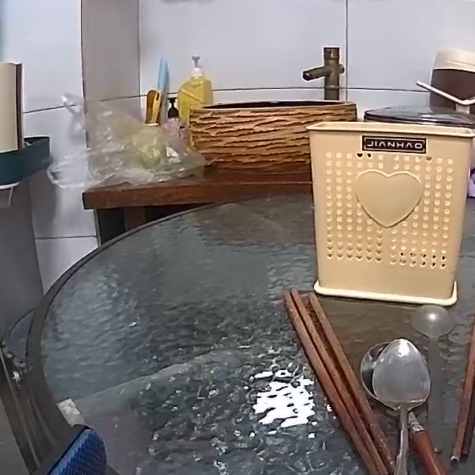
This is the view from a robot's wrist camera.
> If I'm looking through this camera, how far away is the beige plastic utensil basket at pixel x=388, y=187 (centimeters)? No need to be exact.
It's 40 centimeters away.
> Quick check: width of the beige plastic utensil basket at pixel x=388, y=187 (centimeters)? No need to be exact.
Something like 13 centimeters.
